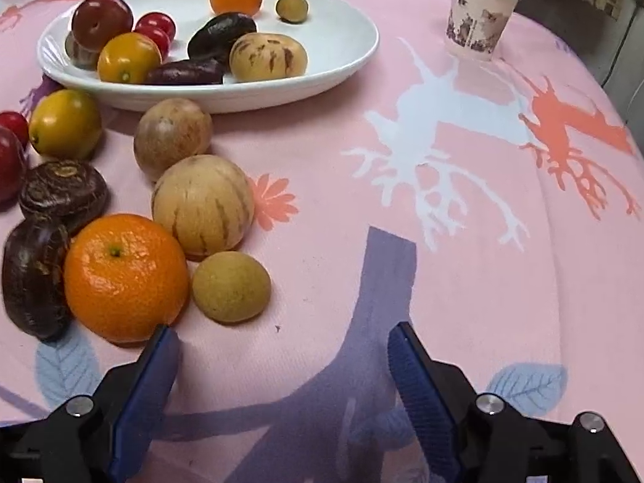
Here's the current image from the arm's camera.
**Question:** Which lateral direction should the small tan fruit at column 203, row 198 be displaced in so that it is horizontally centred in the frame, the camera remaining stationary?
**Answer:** right

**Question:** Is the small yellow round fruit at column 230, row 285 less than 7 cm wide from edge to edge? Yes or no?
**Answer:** yes

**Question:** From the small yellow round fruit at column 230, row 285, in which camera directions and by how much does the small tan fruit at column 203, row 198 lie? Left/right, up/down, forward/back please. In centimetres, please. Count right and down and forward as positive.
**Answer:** -1.1, -3.0, +0.9

